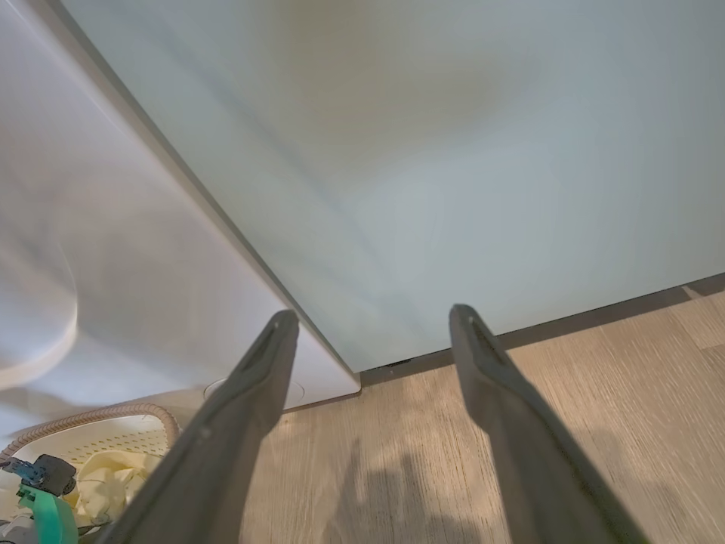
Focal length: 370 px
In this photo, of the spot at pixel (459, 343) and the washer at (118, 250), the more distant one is the washer at (118, 250).
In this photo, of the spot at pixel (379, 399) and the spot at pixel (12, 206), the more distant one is the spot at pixel (379, 399).
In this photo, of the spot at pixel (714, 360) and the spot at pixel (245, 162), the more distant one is the spot at pixel (714, 360).
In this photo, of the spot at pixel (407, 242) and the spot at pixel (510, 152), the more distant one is the spot at pixel (407, 242).
